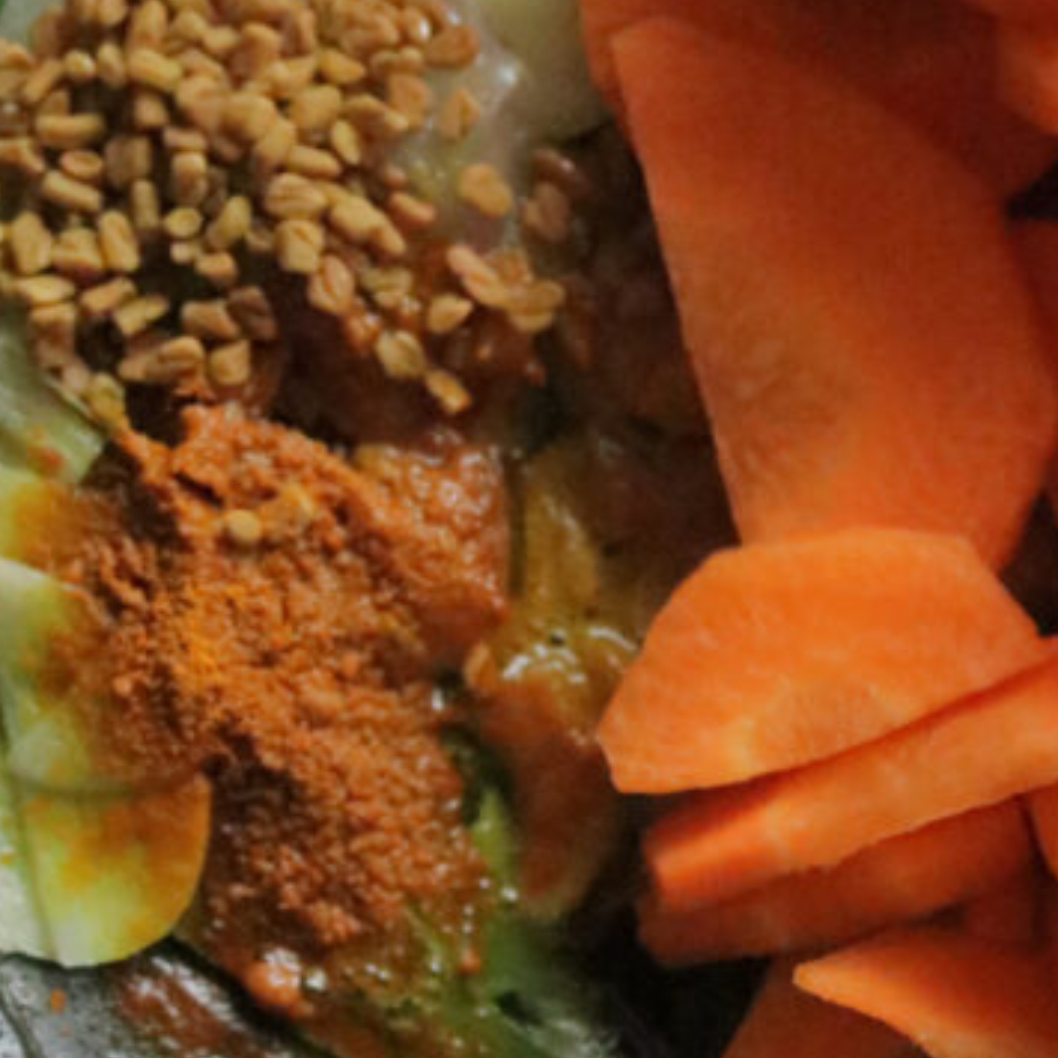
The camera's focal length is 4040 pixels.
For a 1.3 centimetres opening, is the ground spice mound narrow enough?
No
